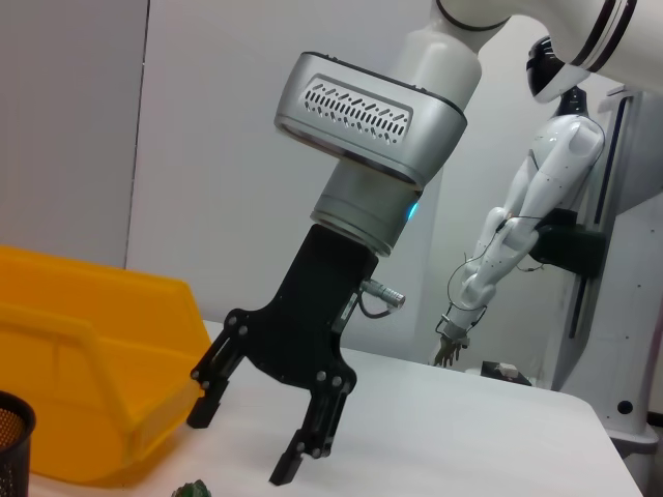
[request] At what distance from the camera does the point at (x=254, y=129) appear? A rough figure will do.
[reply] 813 mm
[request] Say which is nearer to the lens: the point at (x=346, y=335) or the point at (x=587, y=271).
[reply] The point at (x=346, y=335)
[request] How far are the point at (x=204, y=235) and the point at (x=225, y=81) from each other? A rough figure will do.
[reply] 203 mm
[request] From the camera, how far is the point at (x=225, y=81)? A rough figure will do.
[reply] 808 mm
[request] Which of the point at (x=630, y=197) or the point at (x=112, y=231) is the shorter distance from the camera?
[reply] The point at (x=112, y=231)
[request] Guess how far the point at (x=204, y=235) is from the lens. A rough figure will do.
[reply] 847 mm
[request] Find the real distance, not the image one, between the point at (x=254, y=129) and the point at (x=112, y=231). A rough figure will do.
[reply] 226 mm
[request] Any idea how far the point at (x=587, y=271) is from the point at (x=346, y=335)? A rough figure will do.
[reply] 1392 mm
